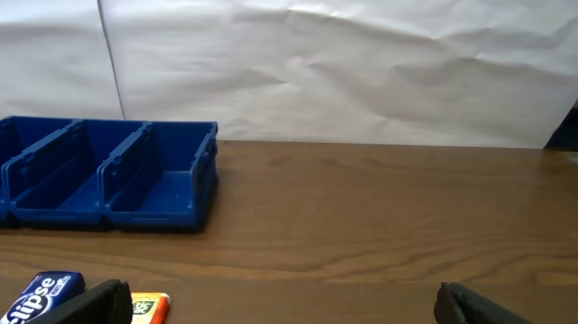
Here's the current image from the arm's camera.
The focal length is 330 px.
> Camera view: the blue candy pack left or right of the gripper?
Left.
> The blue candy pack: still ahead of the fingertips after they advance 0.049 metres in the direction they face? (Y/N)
Y.
